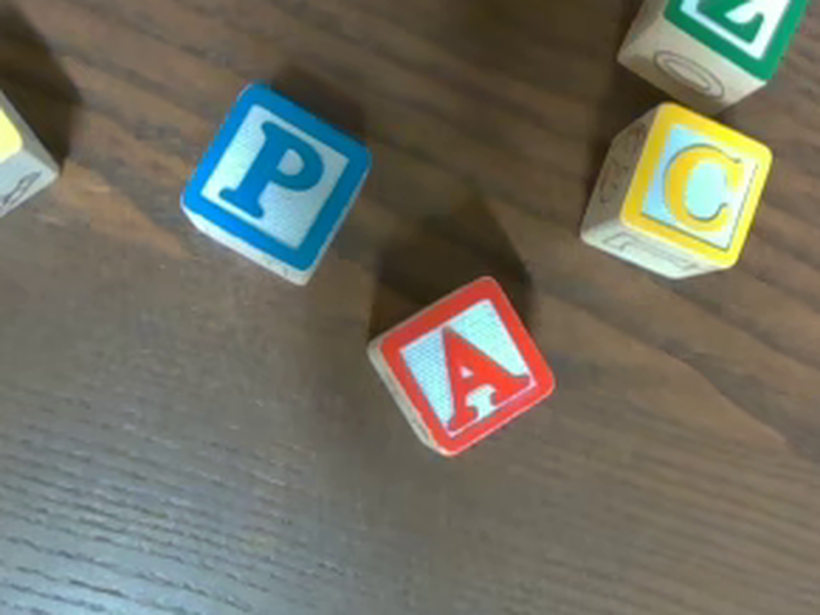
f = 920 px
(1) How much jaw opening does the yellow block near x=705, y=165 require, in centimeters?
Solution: 3.0
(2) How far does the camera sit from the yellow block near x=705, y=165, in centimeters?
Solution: 20.7
